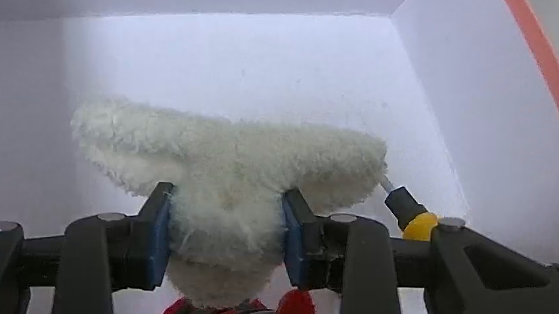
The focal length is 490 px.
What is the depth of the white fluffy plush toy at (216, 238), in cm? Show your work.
Real size: about 5.8 cm
Opposite edges: (208, 308), (231, 120)
Apparent size = sqrt((231 - 208)^2 + (308 - 120)^2) = 189 px
Depth = focal length * real size / apparent size = 490 * 5.8 / 189 = 15.0 cm
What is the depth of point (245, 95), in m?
0.297
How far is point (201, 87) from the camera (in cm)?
28.9
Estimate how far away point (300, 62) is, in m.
0.320
